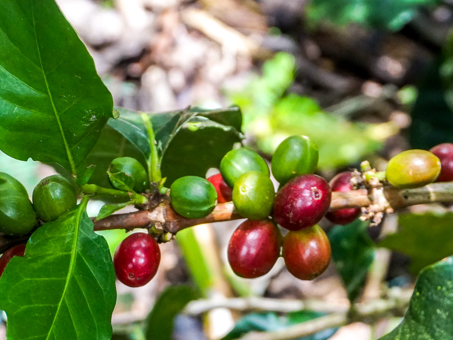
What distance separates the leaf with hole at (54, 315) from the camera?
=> Somewhere near 6.5 in.
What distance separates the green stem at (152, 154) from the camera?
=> Somewhere near 7.6 in.
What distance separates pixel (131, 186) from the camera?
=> Somewhere near 7.3 in.
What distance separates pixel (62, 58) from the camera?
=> Somewhere near 6.3 in.
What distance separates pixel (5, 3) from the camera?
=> Somewhere near 6.2 in.
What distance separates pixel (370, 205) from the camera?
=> Somewhere near 7.5 in.
